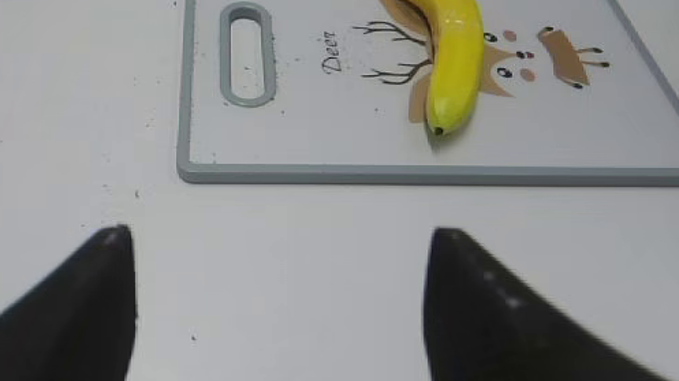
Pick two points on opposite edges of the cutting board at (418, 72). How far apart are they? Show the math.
True span ~ 35.9 cm
Endpoints: (183, 70), (662, 75)
Apparent span = sqrt((662 - 183)**2 + (75 - 70)**2) = 479 px
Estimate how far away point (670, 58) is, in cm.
53.1
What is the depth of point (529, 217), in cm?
42.1
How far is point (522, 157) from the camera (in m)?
0.446
